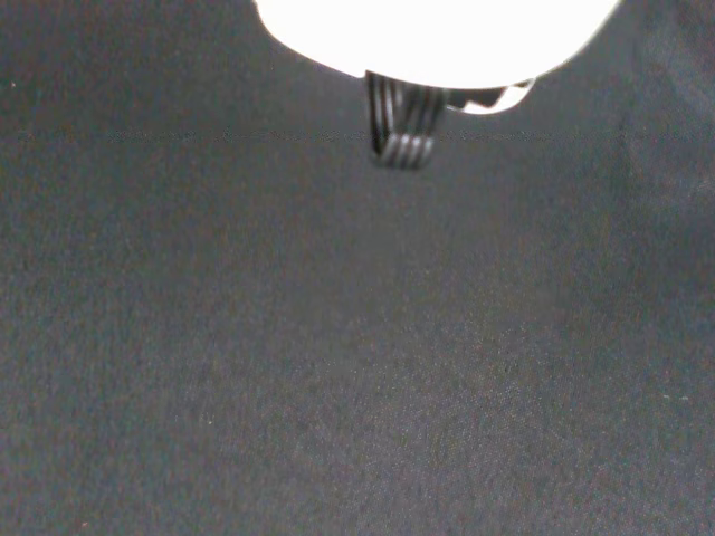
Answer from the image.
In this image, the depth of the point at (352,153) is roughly 21.4 centimetres.
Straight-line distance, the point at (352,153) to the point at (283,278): 4.5 centimetres.
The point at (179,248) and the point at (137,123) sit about 4.2 centimetres from each other.
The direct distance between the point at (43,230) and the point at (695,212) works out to 20.4 centimetres.
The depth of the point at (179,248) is 22.0 centimetres.
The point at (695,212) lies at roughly 20.7 centimetres from the camera.
